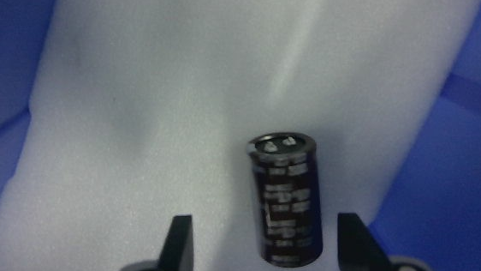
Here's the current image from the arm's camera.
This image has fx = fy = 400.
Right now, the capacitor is five centimetres from the gripper tips.
